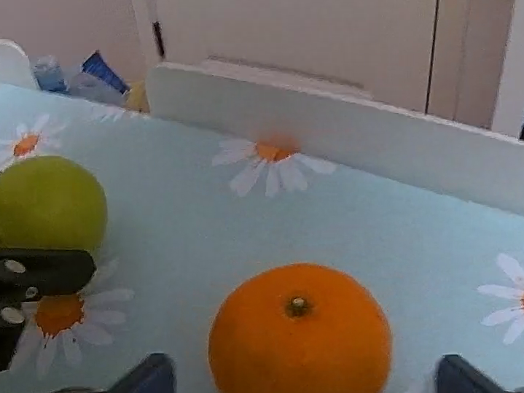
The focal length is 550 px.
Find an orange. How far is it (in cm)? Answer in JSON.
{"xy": [300, 348], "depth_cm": 15.2}
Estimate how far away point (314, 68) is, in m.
1.301
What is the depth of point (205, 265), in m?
0.227
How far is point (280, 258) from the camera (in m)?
0.227
